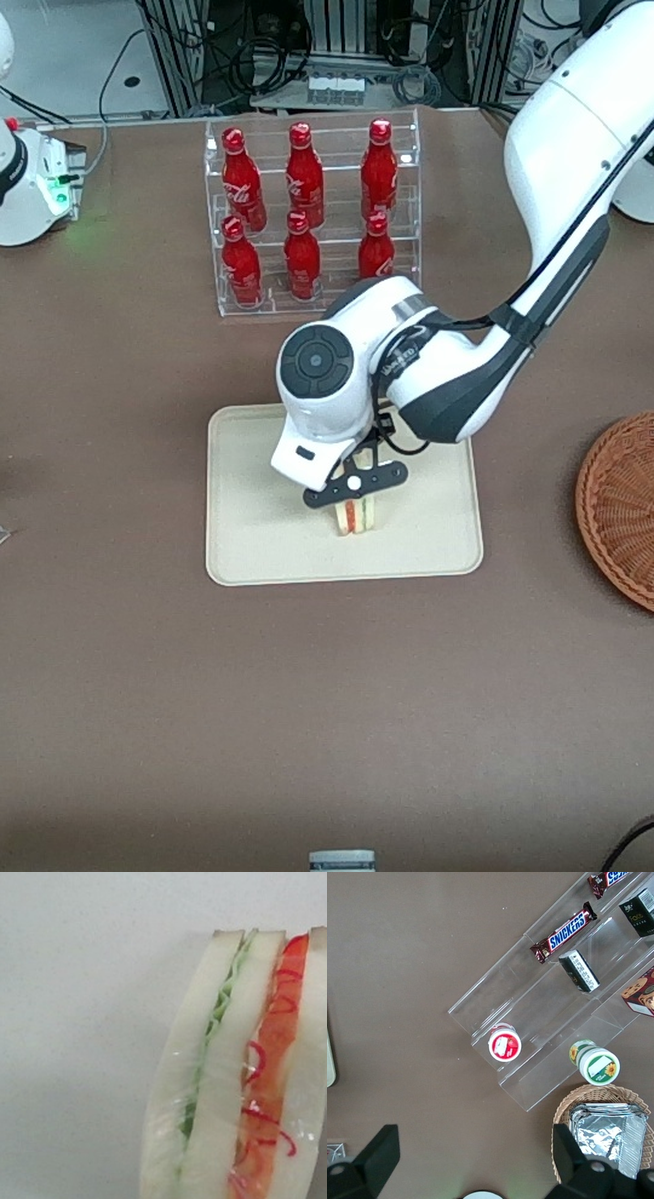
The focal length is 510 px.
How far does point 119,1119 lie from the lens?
9.28 inches

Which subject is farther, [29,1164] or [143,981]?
[29,1164]

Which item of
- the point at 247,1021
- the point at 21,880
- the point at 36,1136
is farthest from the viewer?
the point at 36,1136

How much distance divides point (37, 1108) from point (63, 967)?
67mm

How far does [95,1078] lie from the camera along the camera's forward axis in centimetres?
23.5

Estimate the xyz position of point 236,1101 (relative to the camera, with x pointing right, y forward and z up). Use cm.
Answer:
(1.8, 12.8, -1.7)

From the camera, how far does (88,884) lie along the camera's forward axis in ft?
0.720

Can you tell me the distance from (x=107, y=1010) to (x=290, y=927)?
3.34 inches

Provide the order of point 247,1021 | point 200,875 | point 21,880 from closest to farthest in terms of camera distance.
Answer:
point 247,1021
point 200,875
point 21,880

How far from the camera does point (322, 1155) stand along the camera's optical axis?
0.212 metres

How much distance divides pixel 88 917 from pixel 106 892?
0.042ft

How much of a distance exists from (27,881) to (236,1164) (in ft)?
0.523

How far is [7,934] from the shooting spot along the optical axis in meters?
0.233

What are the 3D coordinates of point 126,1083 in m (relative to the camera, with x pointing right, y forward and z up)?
(-0.016, 0.232, -0.022)

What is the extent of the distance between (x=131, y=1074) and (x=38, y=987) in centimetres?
5.4

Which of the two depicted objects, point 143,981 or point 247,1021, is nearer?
point 247,1021

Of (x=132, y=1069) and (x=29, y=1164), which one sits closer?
(x=132, y=1069)

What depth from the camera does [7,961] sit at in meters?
0.236

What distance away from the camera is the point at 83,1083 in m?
0.237

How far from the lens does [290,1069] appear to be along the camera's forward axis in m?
0.133

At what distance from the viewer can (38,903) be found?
0.745 feet

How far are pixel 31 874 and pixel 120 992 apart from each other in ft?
0.194

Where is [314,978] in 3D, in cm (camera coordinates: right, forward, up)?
(4.7, 15.6, 1.8)
